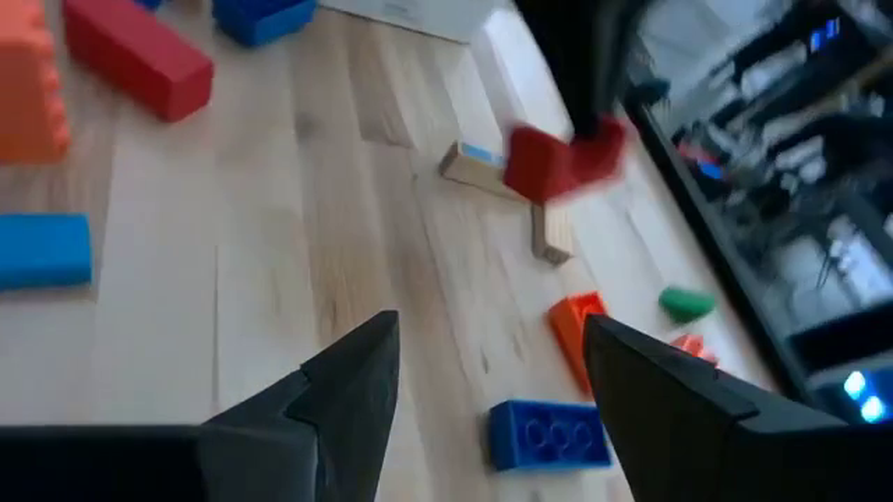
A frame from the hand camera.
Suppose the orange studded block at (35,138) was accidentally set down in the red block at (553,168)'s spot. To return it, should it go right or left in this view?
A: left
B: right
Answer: A
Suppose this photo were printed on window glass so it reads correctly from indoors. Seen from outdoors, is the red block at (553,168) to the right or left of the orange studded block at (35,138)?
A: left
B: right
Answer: A
